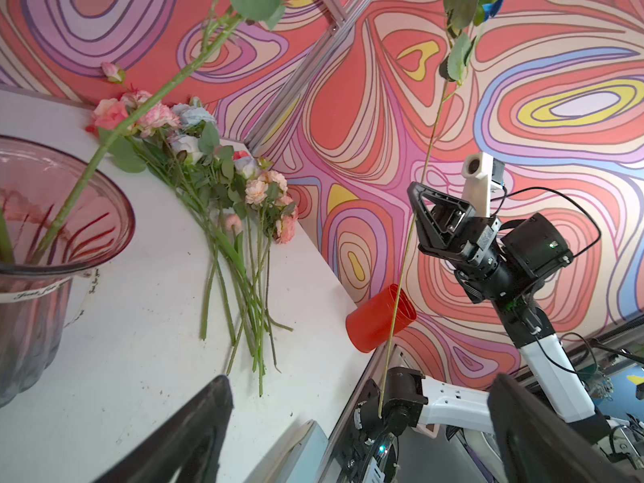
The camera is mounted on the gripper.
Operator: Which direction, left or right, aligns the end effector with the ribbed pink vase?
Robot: Left
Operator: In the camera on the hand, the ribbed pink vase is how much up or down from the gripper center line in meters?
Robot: Up: 0.004 metres
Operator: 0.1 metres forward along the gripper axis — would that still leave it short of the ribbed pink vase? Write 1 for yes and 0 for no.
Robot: 1
